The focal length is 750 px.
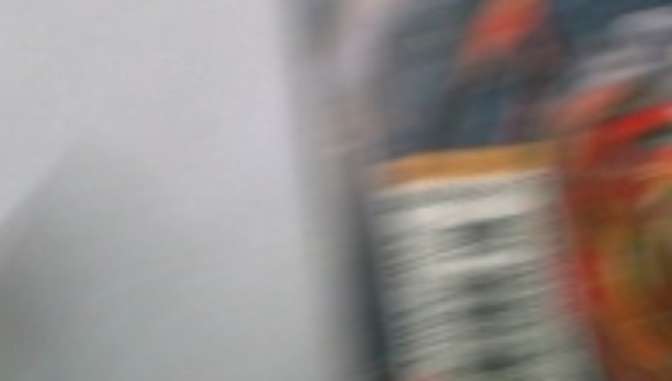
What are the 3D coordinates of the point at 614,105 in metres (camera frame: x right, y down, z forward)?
(0.041, -0.013, 0.115)

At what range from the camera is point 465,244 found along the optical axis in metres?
0.109

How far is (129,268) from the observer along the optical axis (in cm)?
10.5

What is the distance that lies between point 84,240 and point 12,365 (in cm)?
1.9

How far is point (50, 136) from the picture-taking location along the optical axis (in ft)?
0.359

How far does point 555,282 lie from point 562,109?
2.6cm

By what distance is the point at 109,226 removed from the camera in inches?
4.19

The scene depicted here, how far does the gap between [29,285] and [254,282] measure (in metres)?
0.032

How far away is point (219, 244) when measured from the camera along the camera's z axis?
10.7cm

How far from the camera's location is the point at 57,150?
109 mm

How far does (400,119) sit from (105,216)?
46mm

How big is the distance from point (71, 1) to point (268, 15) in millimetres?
32

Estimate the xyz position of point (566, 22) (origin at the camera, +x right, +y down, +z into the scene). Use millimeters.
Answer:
(36, -26, 119)

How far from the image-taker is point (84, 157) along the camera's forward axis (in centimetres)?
10.9

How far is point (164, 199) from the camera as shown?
108 millimetres

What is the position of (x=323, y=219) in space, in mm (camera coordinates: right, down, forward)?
(-2, 4, 109)

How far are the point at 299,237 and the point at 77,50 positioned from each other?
4.5 cm

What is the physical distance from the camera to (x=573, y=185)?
0.112 m
